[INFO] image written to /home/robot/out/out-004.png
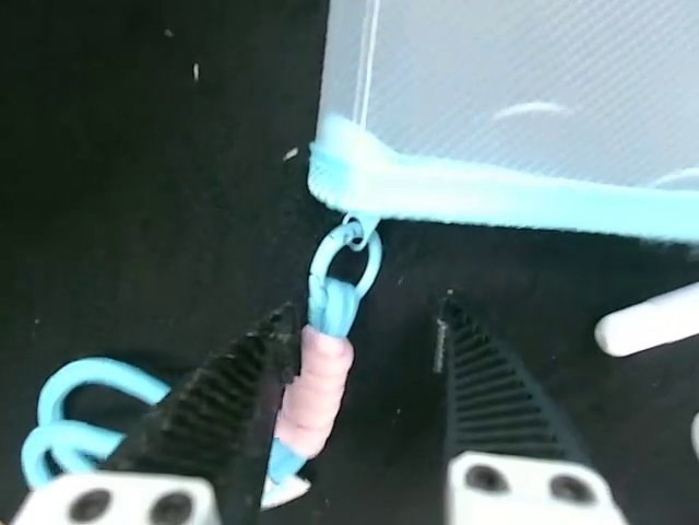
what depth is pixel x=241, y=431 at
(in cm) Around 8.9 cm.
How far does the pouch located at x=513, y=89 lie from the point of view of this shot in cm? Around 11.8 cm.
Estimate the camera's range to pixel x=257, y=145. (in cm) Around 12.2 cm.
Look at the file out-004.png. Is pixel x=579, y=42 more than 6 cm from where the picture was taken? Yes.
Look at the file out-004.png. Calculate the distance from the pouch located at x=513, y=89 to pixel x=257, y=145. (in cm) Around 6.3 cm.
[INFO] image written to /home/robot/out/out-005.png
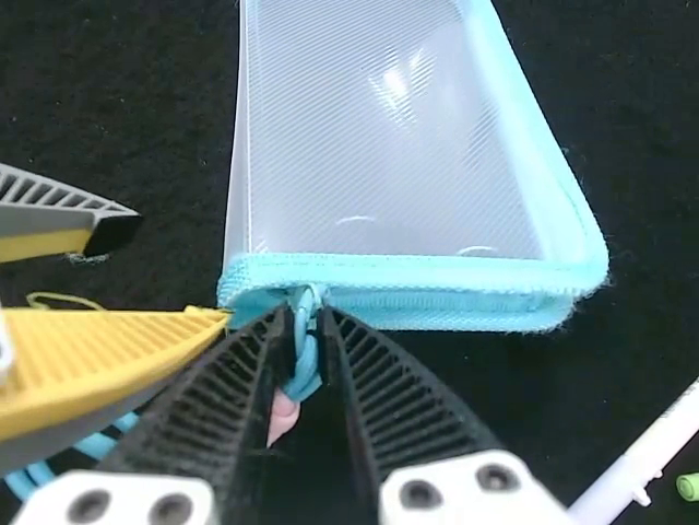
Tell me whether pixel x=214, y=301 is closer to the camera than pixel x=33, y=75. Yes.
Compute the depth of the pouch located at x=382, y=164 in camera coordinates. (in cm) Around 23.2 cm.
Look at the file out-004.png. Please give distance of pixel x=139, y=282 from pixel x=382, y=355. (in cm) Around 7.1 cm.
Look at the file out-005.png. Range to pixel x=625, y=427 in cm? Around 20.3 cm.
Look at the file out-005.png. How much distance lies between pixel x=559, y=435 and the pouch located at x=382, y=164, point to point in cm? Around 13.8 cm.
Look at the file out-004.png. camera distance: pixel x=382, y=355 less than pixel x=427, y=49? No.
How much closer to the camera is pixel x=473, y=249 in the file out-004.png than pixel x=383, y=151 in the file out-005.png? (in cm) 10.1 cm.
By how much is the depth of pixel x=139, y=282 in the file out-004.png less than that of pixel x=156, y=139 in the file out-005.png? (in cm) 10.0 cm.
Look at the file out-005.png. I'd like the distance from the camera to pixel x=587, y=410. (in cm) Around 20.4 cm.
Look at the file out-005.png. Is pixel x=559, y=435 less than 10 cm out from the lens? No.
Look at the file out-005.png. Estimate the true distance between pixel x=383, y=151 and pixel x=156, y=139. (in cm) Around 10.8 cm.
